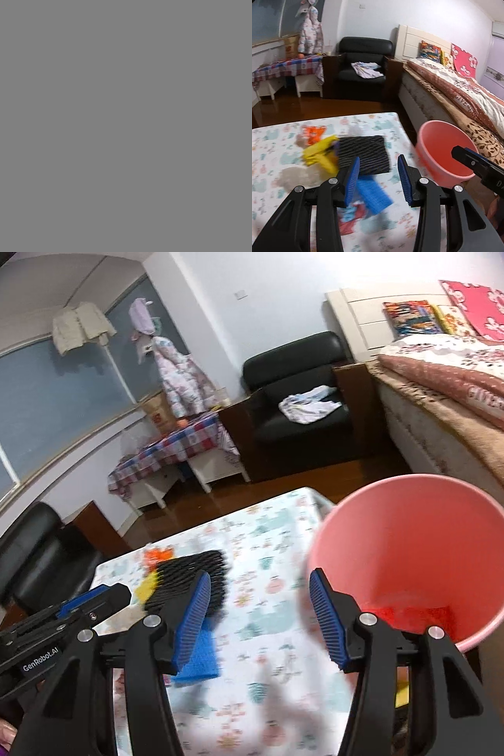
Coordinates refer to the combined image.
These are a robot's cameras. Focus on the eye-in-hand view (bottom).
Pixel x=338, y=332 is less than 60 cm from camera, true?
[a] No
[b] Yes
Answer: [a]
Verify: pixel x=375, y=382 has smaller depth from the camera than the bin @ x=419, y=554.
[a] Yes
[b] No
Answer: [b]
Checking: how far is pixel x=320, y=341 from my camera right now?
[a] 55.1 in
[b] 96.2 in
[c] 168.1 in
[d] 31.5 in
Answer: [a]
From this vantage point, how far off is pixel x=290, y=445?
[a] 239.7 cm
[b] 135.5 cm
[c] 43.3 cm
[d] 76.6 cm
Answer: [b]
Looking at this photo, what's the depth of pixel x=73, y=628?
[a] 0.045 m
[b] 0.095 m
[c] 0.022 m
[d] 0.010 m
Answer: [b]
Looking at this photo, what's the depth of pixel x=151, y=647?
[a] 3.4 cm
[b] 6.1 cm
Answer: [b]
